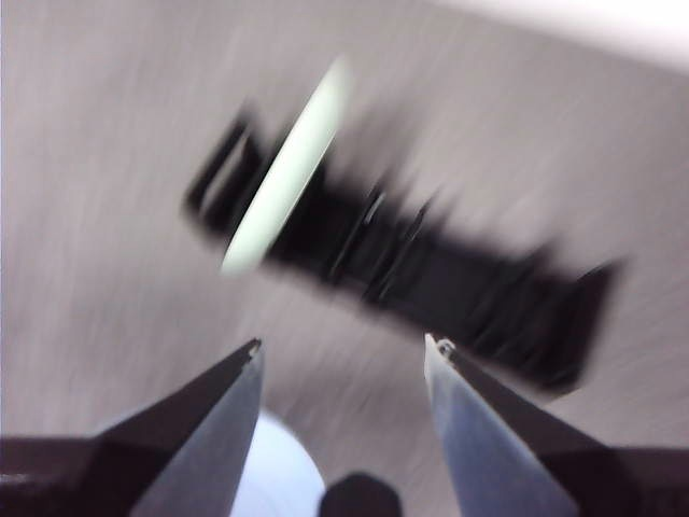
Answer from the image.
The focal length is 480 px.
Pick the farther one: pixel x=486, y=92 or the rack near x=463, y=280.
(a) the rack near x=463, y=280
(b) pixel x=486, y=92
b
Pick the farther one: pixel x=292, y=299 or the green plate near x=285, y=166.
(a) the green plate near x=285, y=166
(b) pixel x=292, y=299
b
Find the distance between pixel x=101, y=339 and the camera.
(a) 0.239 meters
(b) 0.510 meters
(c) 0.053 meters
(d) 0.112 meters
b
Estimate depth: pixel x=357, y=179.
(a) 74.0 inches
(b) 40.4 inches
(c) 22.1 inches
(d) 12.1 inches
c
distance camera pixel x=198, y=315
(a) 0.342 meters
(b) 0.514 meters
b
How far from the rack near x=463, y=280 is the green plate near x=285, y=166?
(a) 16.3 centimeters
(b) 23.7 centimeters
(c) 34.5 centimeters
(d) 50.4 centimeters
b
